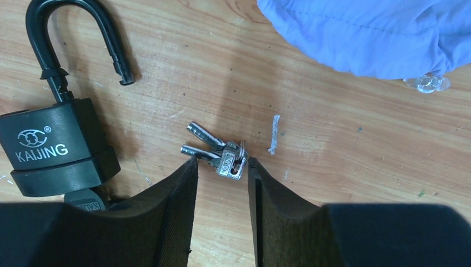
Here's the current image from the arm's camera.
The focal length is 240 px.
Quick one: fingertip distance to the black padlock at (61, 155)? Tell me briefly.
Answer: Distance is 8.9 cm.
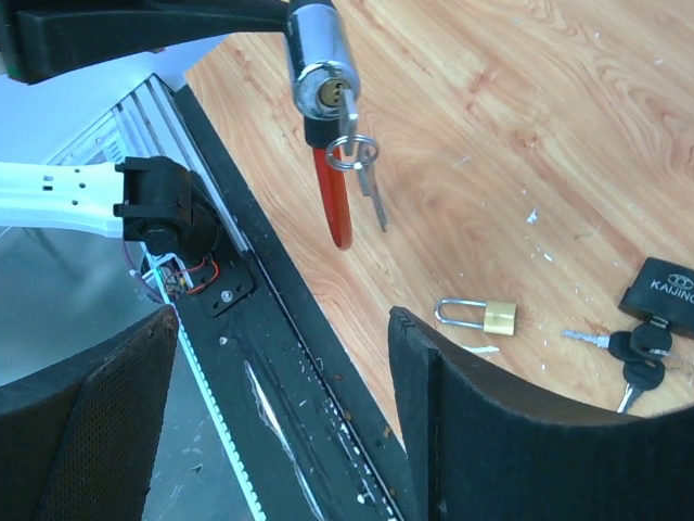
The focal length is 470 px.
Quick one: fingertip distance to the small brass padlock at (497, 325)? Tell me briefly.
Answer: Distance is 33.1 cm.
